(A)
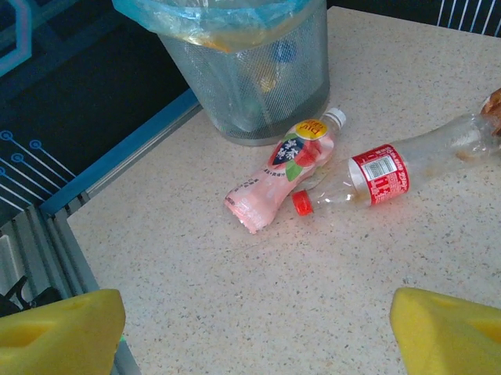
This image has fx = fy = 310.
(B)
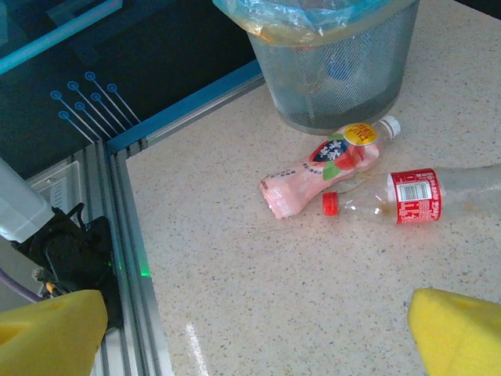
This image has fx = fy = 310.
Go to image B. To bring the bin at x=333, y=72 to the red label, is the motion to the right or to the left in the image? right
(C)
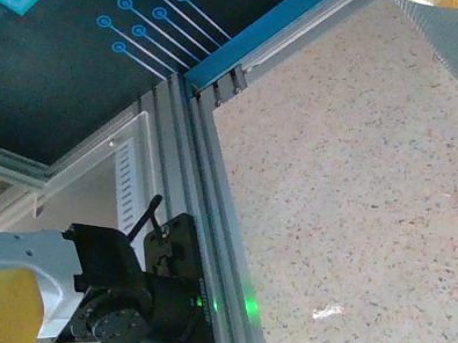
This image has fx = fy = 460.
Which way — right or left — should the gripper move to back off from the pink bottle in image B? left
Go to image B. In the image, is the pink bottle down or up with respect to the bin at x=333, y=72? down
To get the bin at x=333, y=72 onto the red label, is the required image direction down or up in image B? down
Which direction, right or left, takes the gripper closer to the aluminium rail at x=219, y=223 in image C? left
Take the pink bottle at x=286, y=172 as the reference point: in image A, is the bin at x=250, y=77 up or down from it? up
